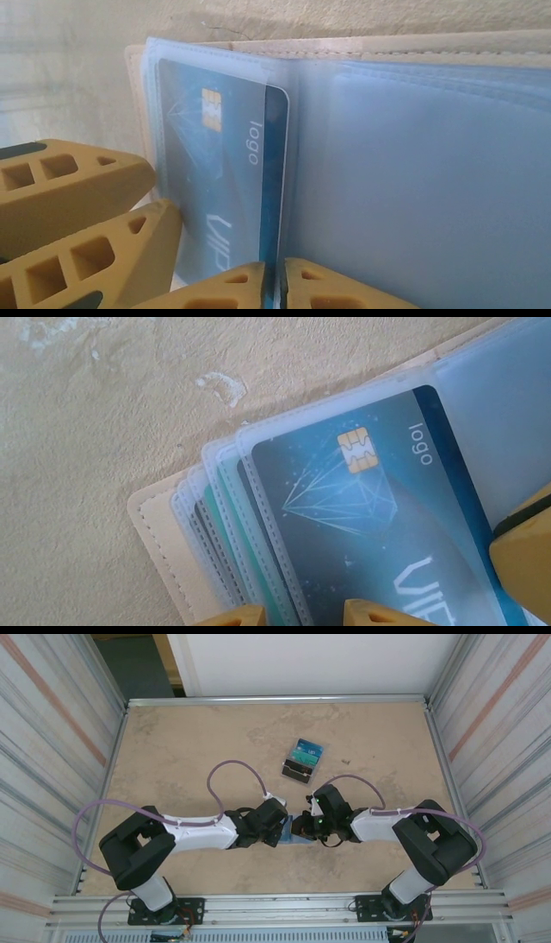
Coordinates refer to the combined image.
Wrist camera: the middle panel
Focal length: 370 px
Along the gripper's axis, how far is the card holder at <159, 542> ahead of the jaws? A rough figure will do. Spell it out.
Nineteen millimetres.
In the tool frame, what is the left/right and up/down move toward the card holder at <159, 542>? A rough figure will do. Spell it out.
Forty-one millimetres left, then ten millimetres up.
